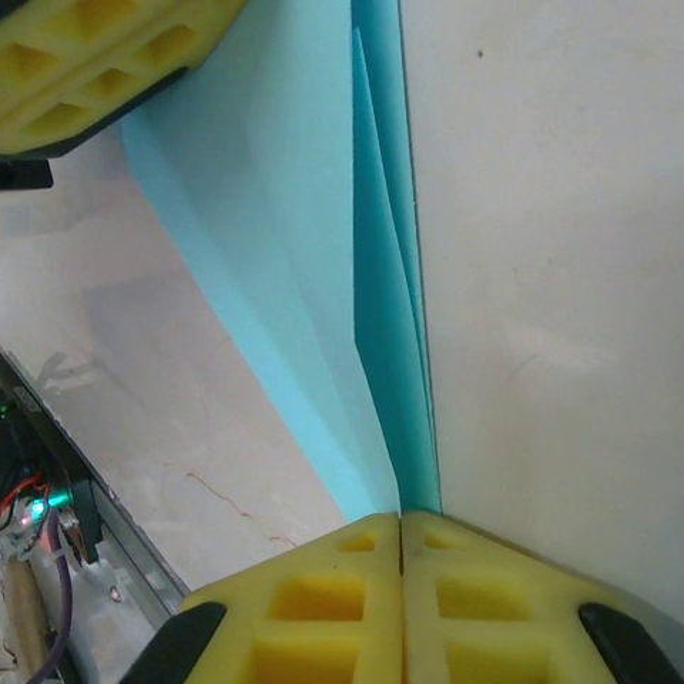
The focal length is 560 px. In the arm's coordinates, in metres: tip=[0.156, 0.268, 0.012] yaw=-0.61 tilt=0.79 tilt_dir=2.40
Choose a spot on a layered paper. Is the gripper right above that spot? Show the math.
Layered paper: pixel (298, 258)
Where the gripper would land: (419, 531)
Offset right in the image ≈ -0.029 m
Offset up in the image ≈ 0.043 m
Image right, in the arm's axes = (cos(yaw), sin(yaw)) = (cos(-0.61), sin(-0.61)) = (0.820, -0.573)
Image up, in the arm's axes = (-sin(yaw), cos(yaw)) = (0.573, 0.820)
Move = offset right · image right + offset up · image up = -0.029 · (0.820, -0.573) + 0.043 · (0.573, 0.820) = (0.001, 0.052) m
New position = tip + move = (0.156, 0.268) + (0.001, 0.052) = (0.157, 0.320) m
Length of the move = √(0.001² + 0.052²) = 0.052 m
Lined up (within 0.02 m)? 0.052 ≥ 0.02, so no
